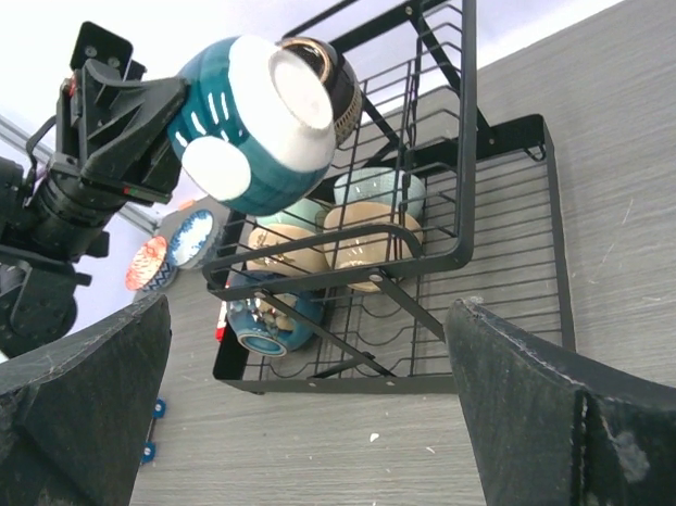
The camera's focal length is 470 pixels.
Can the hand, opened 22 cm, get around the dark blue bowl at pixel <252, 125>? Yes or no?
Yes
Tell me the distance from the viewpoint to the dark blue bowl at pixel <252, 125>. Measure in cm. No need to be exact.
Roughly 26 cm
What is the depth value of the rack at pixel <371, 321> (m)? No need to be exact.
Roughly 0.57 m
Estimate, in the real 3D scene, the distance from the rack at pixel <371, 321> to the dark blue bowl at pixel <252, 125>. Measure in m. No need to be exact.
Roughly 0.36 m
